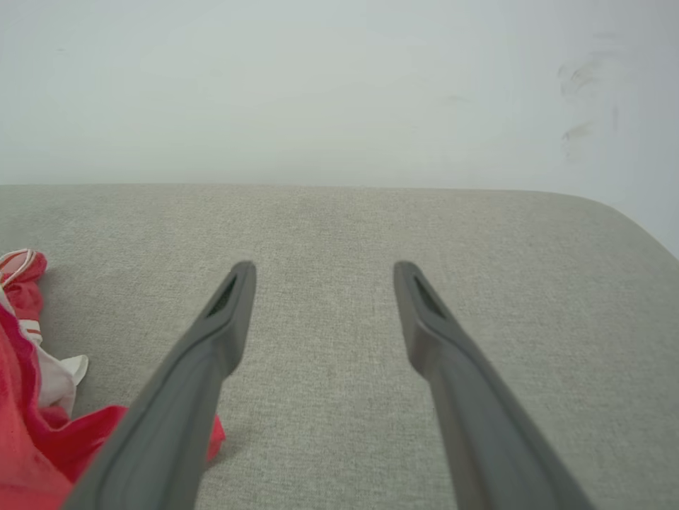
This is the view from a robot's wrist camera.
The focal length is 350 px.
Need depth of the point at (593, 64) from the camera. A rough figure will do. About 20 inches.
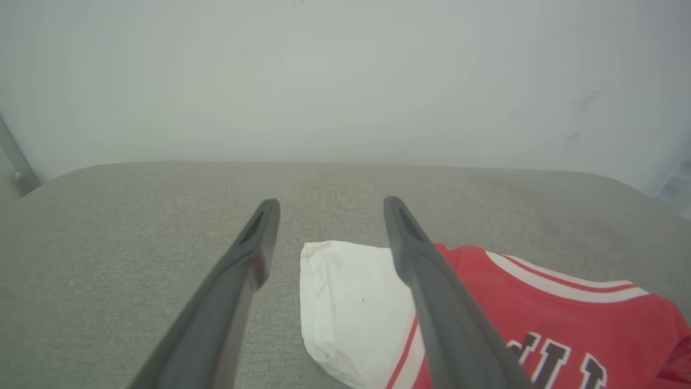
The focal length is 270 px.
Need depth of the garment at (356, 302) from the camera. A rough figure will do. About 9 inches.
